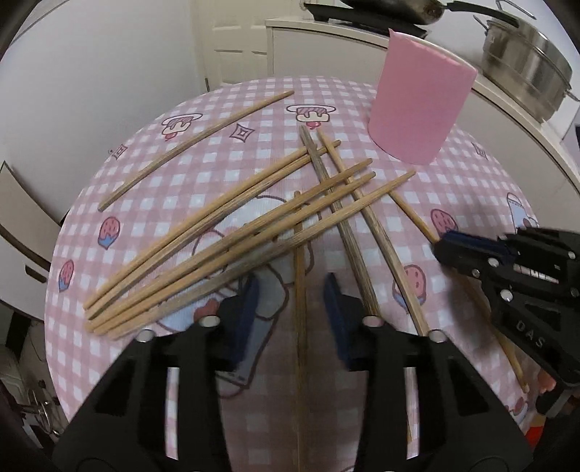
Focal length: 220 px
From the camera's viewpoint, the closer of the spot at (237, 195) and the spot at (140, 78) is the spot at (237, 195).
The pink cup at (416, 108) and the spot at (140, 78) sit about one thousand five hundred six millimetres from each other.
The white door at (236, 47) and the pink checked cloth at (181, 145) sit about one thousand two hundred twenty-five millimetres from each other.
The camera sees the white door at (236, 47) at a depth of nine hundred fifty-eight millimetres.
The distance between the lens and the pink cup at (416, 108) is one hundred forty millimetres.
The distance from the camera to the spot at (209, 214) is one hundred forty-nine millimetres.
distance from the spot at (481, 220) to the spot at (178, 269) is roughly two hundred fifty millimetres
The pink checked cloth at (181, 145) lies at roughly one hundred eighty-six millimetres from the camera.
